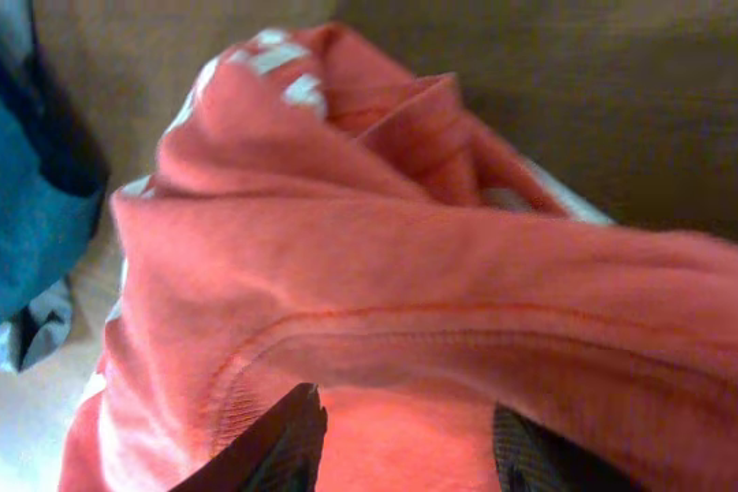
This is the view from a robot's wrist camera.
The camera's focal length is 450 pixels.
From the fingertips, the distance to the red fabric seen at (425, 275) comes to 1.4 inches.
